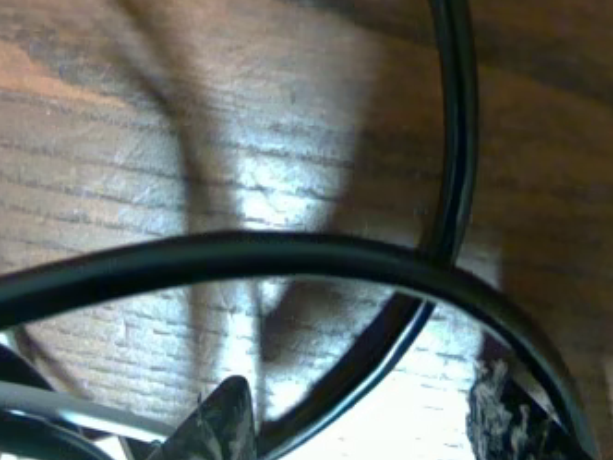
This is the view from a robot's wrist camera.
Query: 40mm — is pixel (93, 209) closer than that to the camera?
A) No
B) Yes
Result: A) No
Query: Pixel (150, 414) to pixel (113, 335), how far in mm?
Result: 17mm.
Query: quick check: pixel (556, 67) or pixel (150, 414) closer to cam?
A) pixel (150, 414)
B) pixel (556, 67)
Result: B) pixel (556, 67)
Query: distance from camera to pixel (421, 23)?
A) 155mm
B) 627mm
C) 311mm
D) 77mm
Result: D) 77mm
Query: What's the depth to pixel (113, 335)?
A) 39mm
B) 110mm
C) 78mm
D) 55mm
Result: B) 110mm
Query: What distance is pixel (338, 311) from the camera at?
A) 97mm
B) 69mm
Result: A) 97mm
Query: What's the 3D distance pixel (556, 67) to pixel (421, 23) in mm?
Result: 18mm.
Query: Under 190mm from the camera, pixel (523, 359)?
A) No
B) Yes
Result: B) Yes
